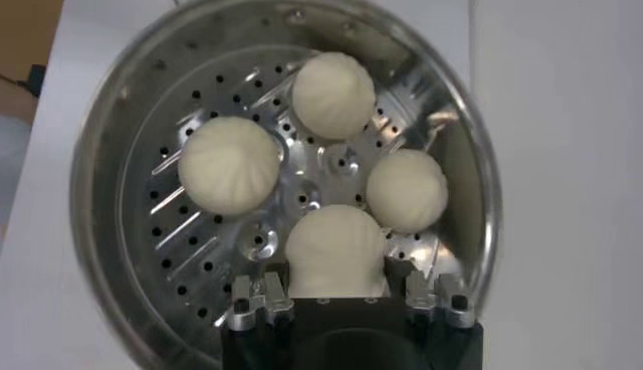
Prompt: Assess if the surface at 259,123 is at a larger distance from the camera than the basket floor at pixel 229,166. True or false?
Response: true

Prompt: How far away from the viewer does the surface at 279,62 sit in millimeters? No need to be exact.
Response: Somewhere near 305 millimetres.

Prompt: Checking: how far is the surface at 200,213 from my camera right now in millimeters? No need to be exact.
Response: Looks like 261 millimetres.

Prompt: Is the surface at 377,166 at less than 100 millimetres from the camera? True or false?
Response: false

